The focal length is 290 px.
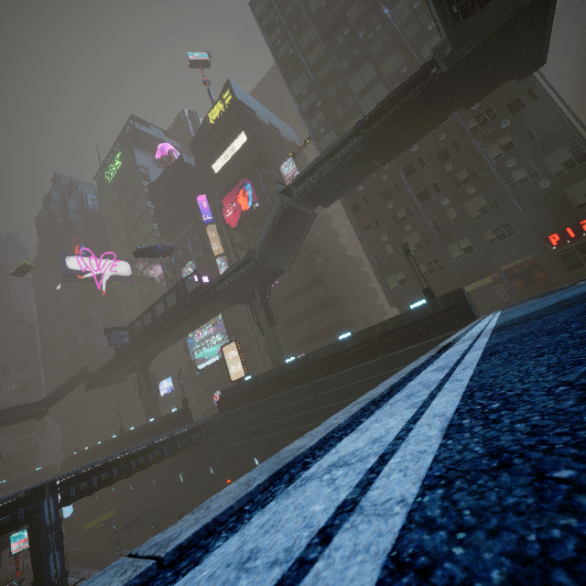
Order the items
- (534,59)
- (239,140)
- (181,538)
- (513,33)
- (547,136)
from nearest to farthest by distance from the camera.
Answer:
1. (181,538)
2. (513,33)
3. (534,59)
4. (547,136)
5. (239,140)

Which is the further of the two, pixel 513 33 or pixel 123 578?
pixel 513 33

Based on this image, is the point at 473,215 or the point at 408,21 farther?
the point at 408,21

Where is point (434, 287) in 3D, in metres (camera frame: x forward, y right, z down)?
(27.72, 13.38, -0.56)

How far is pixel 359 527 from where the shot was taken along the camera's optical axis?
0.78 meters

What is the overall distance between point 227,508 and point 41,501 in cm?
2650

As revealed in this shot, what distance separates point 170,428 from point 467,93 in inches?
1655

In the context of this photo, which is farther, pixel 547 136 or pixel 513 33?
pixel 547 136

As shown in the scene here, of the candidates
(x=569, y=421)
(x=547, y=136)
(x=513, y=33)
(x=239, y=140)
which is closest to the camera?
(x=569, y=421)

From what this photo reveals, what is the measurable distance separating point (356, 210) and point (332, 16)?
25.6 metres

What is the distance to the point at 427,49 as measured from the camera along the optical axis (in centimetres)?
2717

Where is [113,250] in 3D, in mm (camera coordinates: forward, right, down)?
(76312, -46622, -11089)

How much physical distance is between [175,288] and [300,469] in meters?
35.3

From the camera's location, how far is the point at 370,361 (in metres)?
19.6

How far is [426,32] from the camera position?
1069 inches

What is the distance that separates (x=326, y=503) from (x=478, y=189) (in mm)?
31183

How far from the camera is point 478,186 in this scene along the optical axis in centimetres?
2578

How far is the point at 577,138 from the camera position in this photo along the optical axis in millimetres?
22109

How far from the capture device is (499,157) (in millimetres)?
23750

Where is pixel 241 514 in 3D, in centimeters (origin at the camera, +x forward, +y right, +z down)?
(125, -22, 94)

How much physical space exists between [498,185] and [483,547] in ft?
97.5

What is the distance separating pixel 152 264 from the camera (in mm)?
66062

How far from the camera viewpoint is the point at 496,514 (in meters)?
0.64
